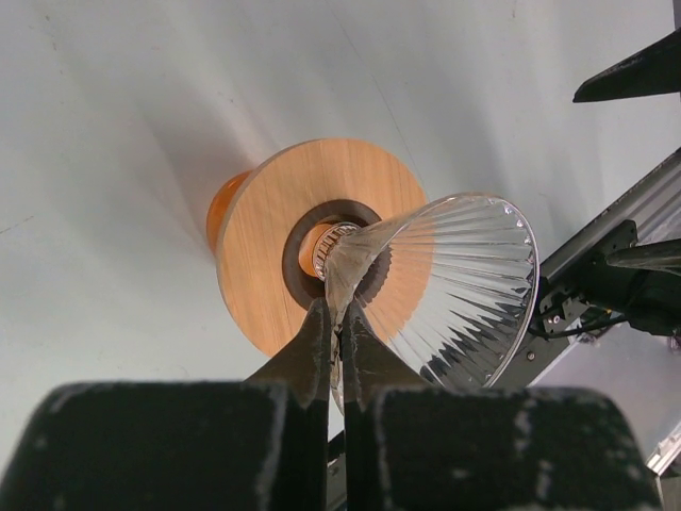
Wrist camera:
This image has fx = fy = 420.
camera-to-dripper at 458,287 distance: 0.196 meters
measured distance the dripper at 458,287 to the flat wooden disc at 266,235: 0.093 meters
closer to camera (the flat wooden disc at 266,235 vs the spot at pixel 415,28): the flat wooden disc at 266,235
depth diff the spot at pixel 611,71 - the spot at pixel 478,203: 0.046 meters
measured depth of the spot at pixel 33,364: 0.285 meters
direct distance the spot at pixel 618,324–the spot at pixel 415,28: 0.525 meters
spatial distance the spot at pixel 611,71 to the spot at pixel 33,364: 0.400 meters
